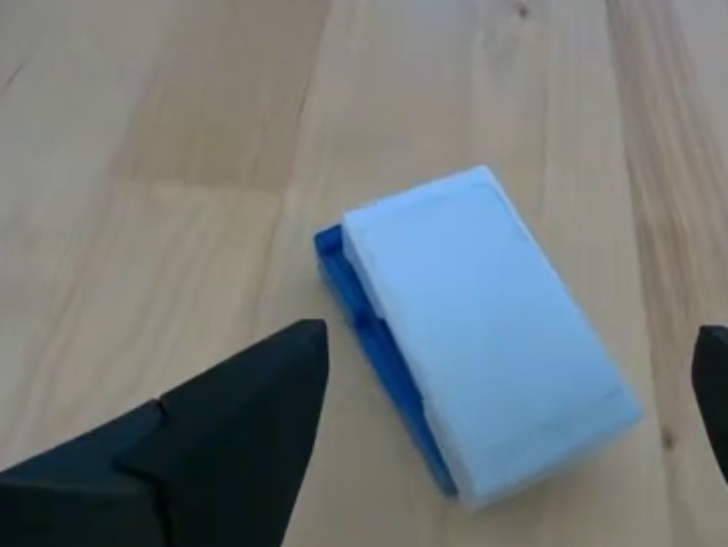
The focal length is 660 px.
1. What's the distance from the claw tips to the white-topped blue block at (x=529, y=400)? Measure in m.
0.013 meters.
